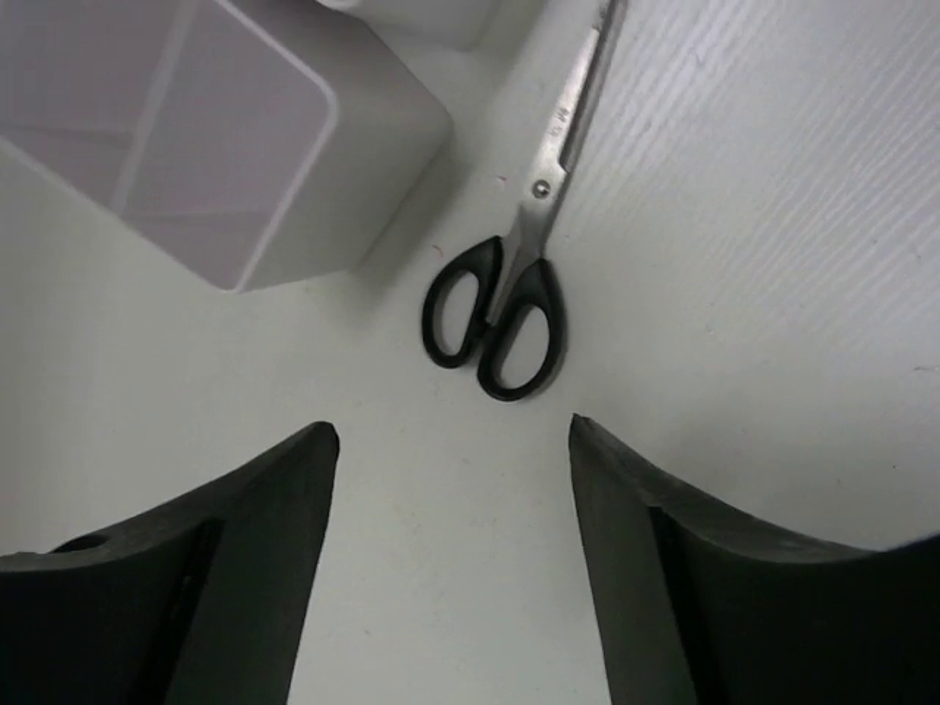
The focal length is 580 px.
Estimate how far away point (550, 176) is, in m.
0.222
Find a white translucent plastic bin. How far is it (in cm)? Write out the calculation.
Pixel: (256, 132)
Endpoints: (16, 145), (439, 145)
Span in the image = 439 - 16 = 423 px
Real span ≈ 15.6 cm
Depth = focal length · real span / span in the image = 580 · 15.6 / 423 = 21.4 cm
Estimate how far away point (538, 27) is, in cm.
21.2
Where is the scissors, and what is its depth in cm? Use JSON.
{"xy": [520, 287], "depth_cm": 23.5}
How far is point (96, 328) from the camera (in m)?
0.416
